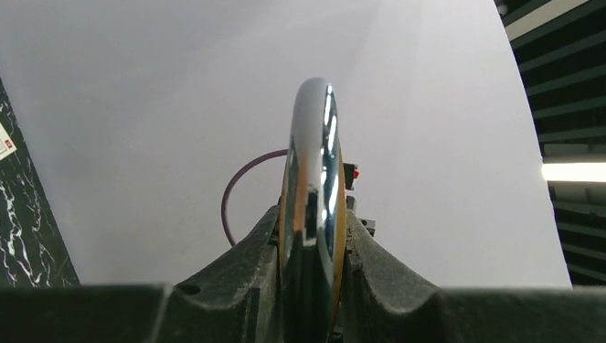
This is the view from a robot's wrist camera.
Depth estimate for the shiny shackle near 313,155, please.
From where the picture was taken, the shiny shackle near 313,155 is about 0.105 metres away.
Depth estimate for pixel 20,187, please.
From where the picture was taken, pixel 20,187 is about 0.649 metres away.
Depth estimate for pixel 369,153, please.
From where the picture was taken, pixel 369,153 is about 0.789 metres away.
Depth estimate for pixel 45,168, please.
From where the picture was taken, pixel 45,168 is about 0.734 metres away.
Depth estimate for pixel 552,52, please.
From where the picture was taken, pixel 552,52 is about 2.200 metres away.
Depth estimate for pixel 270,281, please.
From where the picture was taken, pixel 270,281 is about 0.087 metres away.
